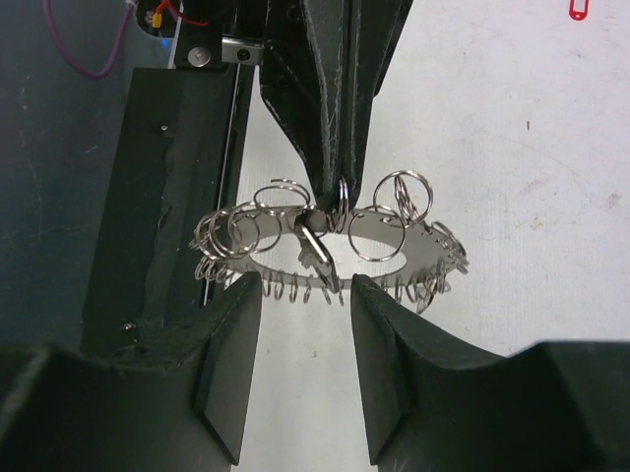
what is distance between the surface at x=544, y=101 and the surface at x=105, y=176 about 550 mm
How far away from the viewer does the surface at x=113, y=125 sit? about 489 mm
Say whether the surface at x=220, y=323 sits closer to the lens than the surface at x=550, y=221 does. Reply YES or NO. YES
Could you estimate how far the surface at x=105, y=176 is from the camera? about 473 mm
